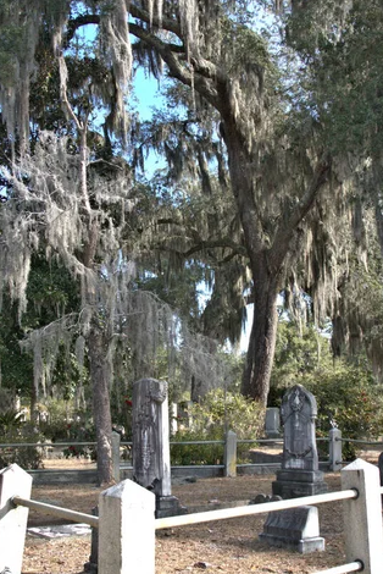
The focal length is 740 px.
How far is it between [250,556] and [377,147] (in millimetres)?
12416

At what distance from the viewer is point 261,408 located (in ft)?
66.7

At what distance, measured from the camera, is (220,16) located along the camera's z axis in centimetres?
2103

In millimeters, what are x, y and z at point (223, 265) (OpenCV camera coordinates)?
(1187, -781, 27002)

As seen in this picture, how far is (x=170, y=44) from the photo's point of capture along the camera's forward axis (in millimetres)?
20971

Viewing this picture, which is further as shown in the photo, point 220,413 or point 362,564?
point 220,413

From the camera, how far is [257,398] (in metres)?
21.3

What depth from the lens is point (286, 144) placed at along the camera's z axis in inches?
843

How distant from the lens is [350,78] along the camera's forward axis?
19650 millimetres

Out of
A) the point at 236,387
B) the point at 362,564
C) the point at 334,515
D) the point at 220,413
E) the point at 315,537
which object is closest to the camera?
the point at 362,564

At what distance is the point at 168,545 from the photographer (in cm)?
866

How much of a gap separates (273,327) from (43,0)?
10725mm

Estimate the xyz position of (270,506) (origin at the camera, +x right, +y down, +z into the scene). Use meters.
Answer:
(0.54, 1.49, 4.98)

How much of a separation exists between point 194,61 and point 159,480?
13.4m

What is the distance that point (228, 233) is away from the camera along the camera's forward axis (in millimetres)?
25083

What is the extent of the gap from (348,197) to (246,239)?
3171 mm

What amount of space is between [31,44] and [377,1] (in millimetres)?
9181

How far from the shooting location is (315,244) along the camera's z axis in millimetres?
22945

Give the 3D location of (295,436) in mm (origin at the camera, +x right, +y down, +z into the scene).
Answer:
(1635, 2343, 11462)

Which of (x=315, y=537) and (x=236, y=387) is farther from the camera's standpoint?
(x=236, y=387)

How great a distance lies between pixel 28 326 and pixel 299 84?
405 inches

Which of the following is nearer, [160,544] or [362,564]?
[362,564]

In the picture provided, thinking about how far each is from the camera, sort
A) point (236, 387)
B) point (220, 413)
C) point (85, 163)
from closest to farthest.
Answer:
1. point (85, 163)
2. point (220, 413)
3. point (236, 387)
